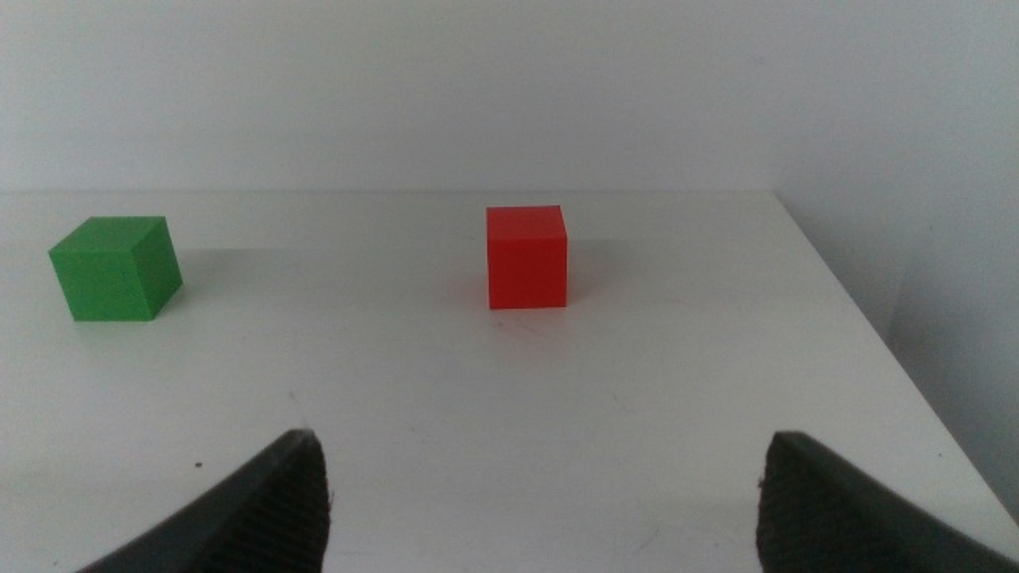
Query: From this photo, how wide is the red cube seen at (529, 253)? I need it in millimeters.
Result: roughly 49 millimeters
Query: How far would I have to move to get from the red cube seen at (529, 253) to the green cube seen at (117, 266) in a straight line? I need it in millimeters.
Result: roughly 252 millimeters
